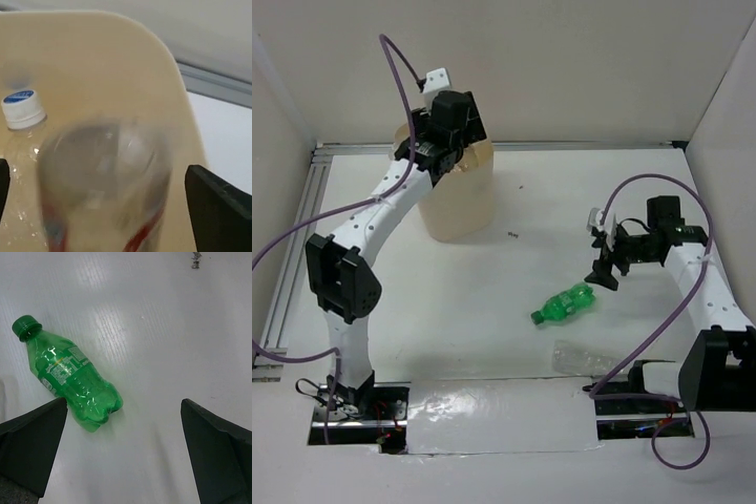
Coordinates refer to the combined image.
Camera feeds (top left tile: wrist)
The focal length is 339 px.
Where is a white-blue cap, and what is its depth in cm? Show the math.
Position in the image: (22, 113)
Edges: (14, 92), (30, 127)
Span in pixels = sqrt((30 - 14)^2 + (127 - 92)^2) = 38 px
Physical span: about 3.0 cm
Distance from the camera = focal length * physical span / span in pixels = 339 * 3.0 / 38 = 26.8 cm
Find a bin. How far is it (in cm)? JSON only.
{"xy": [118, 24], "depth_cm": 20.8}
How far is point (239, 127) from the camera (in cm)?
52.4
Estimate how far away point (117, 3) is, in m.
0.444
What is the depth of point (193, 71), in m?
0.537
